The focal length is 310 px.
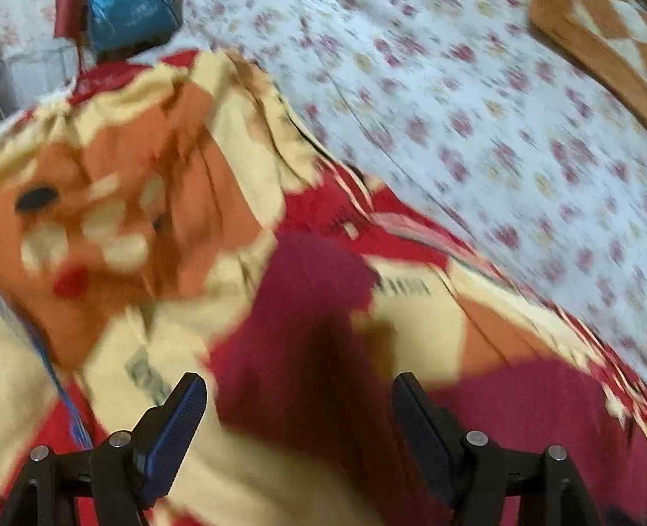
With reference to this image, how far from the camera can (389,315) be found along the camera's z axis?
23.2cm

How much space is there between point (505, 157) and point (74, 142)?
1.442 feet

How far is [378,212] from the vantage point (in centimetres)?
34.3

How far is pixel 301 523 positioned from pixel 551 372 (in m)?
0.240

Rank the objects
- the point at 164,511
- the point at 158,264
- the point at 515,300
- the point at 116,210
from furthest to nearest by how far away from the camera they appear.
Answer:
the point at 515,300 > the point at 158,264 > the point at 116,210 > the point at 164,511

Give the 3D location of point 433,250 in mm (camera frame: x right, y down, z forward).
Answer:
(120, -15, 318)

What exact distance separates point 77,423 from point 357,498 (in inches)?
7.46

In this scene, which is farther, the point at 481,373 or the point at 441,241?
the point at 441,241

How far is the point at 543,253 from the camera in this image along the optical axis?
0.296 m

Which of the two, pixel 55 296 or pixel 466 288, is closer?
pixel 55 296

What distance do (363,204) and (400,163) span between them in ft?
0.222

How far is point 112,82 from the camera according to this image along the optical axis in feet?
0.789

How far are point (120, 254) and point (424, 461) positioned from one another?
202 mm

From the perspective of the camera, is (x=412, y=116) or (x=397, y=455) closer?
(x=397, y=455)

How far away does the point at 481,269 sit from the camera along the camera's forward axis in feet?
1.051

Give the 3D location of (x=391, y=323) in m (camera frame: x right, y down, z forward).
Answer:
(0.052, 0.045, 0.226)

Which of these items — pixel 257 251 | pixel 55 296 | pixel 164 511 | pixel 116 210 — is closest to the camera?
pixel 164 511

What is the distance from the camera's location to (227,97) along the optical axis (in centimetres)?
29.4

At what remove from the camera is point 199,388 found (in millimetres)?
95

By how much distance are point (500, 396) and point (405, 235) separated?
197mm

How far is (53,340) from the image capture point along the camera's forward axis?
0.145 metres

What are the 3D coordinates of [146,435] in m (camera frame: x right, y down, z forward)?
(-0.048, 0.046, 0.063)

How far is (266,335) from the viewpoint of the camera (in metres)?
0.175
